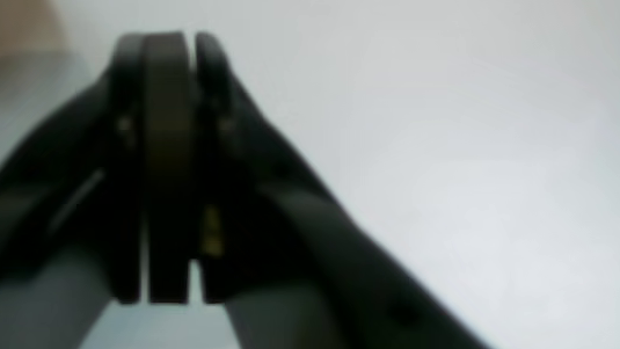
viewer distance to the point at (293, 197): 8.0 cm
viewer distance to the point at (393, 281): 7.1 cm
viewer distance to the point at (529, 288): 17.8 cm
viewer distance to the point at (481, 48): 16.6 cm
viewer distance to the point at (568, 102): 17.3 cm
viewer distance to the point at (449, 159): 16.8 cm
